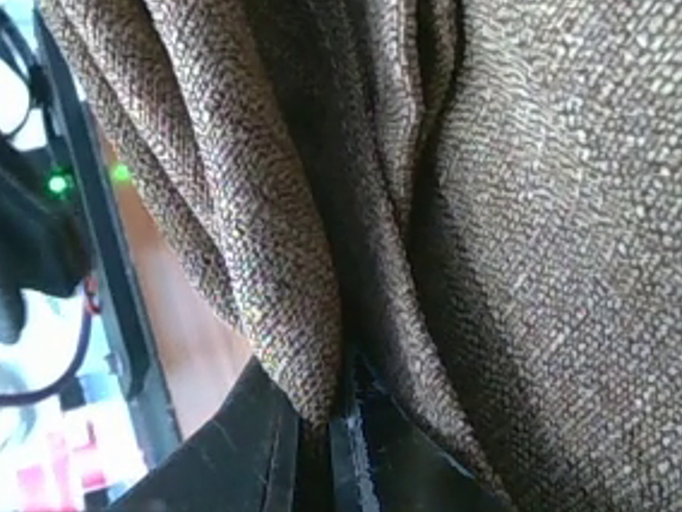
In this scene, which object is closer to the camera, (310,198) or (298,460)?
(298,460)

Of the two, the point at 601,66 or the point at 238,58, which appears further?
the point at 238,58

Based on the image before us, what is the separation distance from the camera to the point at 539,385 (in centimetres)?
11.1

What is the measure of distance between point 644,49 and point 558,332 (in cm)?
3.3

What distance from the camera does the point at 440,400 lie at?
0.116 metres

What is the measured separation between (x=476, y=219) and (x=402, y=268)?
0.038ft

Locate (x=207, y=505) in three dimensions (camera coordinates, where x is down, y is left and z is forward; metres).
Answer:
(0.021, 0.011, 0.081)

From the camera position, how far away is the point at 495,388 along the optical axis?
11.8 centimetres

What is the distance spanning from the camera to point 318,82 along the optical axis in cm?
13.3

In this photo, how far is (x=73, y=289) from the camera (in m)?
0.125

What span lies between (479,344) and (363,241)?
0.84 inches

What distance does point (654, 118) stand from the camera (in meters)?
0.092

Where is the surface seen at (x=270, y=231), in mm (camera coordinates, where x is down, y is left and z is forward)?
(-3, 9, 121)

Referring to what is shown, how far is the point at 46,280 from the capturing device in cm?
12.3

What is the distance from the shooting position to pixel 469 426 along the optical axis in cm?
11.7

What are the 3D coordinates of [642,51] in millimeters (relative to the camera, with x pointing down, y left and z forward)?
(-20, -29, 92)

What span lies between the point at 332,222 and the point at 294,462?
0.159 feet

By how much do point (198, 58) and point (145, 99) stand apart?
14 millimetres

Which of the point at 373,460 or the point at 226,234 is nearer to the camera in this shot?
the point at 373,460

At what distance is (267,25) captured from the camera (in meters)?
0.132

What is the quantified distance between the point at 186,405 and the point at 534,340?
0.291m
